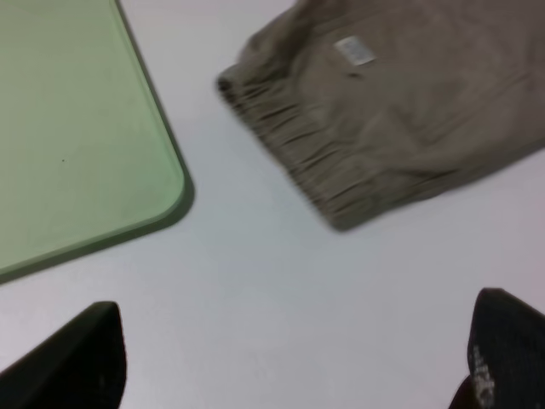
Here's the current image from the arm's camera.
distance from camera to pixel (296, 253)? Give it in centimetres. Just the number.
38.2
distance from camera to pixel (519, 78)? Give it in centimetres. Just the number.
44.0
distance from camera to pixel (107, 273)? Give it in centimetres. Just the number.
37.3
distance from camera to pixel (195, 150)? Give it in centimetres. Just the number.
43.1
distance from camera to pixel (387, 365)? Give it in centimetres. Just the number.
34.1
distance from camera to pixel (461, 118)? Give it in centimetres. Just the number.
42.6
